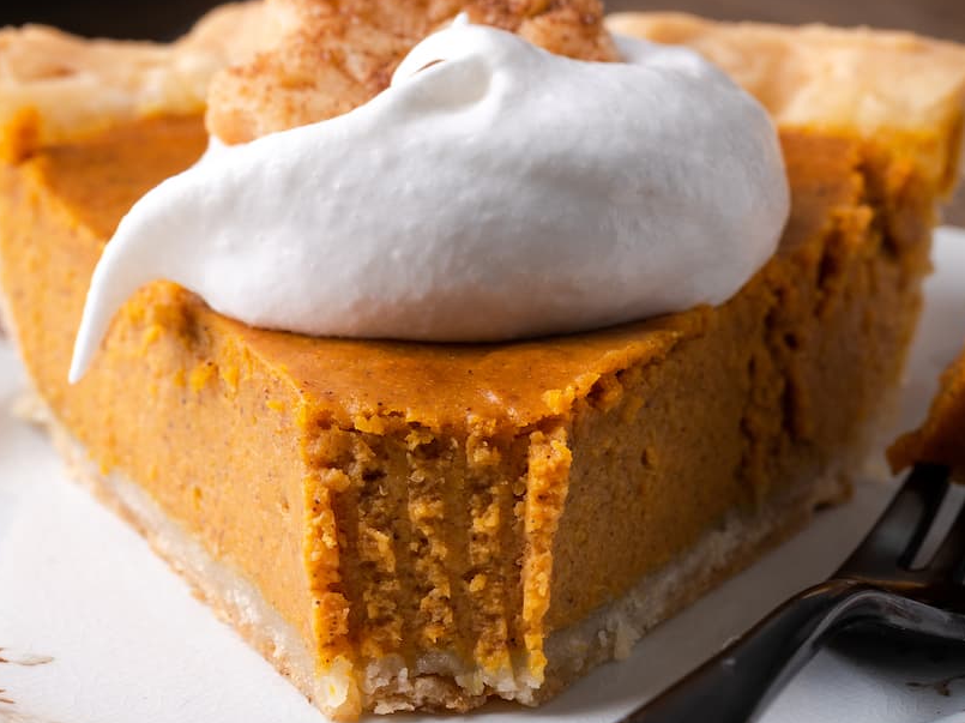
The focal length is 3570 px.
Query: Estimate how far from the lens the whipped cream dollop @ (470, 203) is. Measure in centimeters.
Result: 39.9 centimeters.
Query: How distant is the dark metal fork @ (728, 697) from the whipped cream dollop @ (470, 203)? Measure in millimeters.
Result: 69 millimeters.
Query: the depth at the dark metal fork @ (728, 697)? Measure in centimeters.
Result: 35.7 centimeters.
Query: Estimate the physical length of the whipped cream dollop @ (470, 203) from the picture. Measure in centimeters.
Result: 7.7 centimeters.
